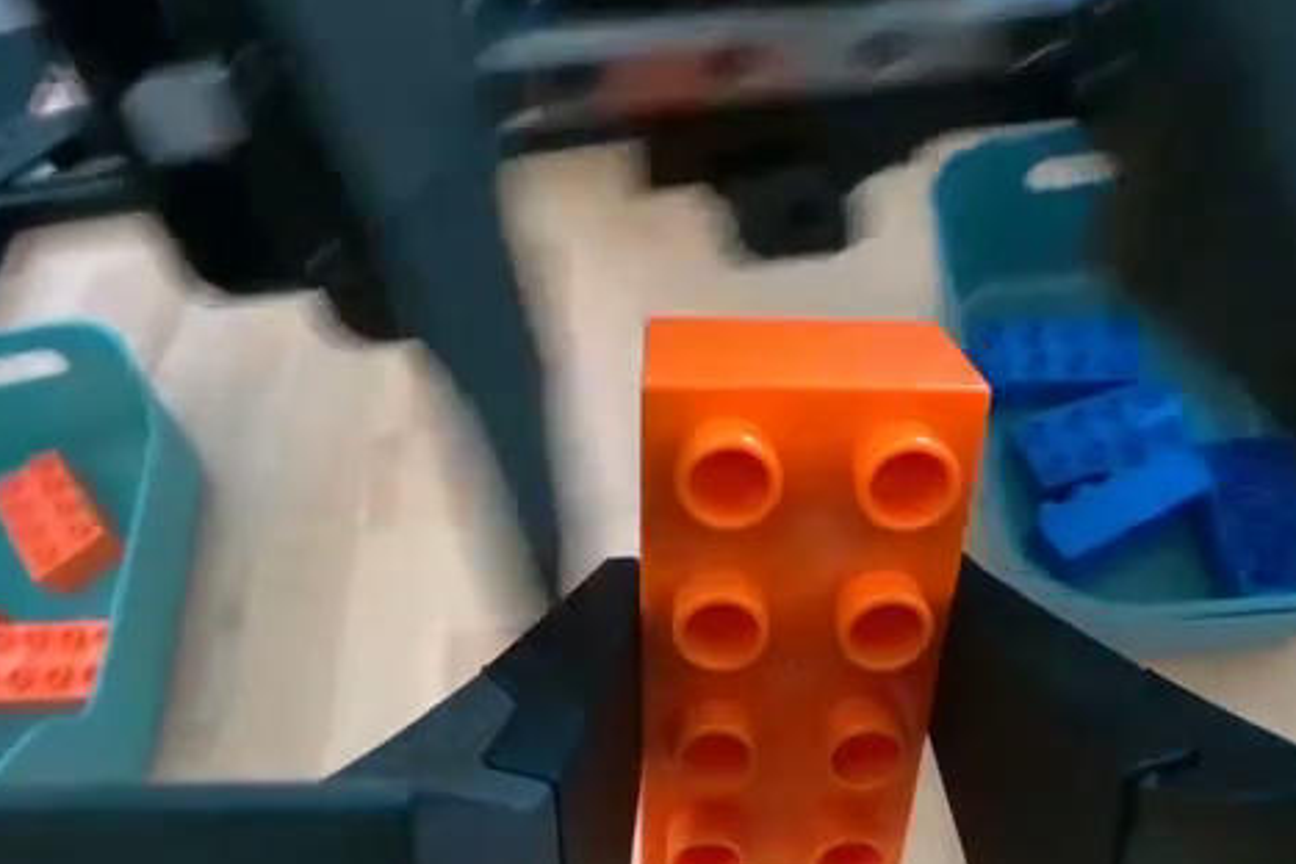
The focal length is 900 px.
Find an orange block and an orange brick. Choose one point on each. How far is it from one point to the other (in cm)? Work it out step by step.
Orange block: pixel (815, 419), depth ≈ 8.0 cm
Orange brick: pixel (65, 544), depth ≈ 38.1 cm
Difference in the image plane ≈ 28.6 cm
Depth difference = 38.1 - 8.0 = 30.1 cm
Distance = sqrt(difference in the image plane^2 + depth difference^2) = sqrt(28.6^2 + 30.1^2) = 41.5 cm
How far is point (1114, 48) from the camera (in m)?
0.112
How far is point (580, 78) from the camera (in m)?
0.118
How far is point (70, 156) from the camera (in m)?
0.543
